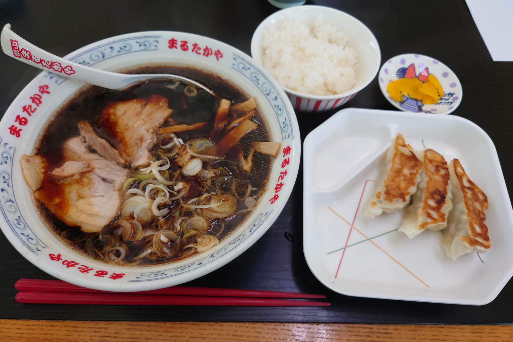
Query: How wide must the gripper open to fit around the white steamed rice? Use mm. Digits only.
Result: 98
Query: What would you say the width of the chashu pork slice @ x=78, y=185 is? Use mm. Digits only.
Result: 53
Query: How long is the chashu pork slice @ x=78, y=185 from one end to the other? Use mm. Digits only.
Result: 76
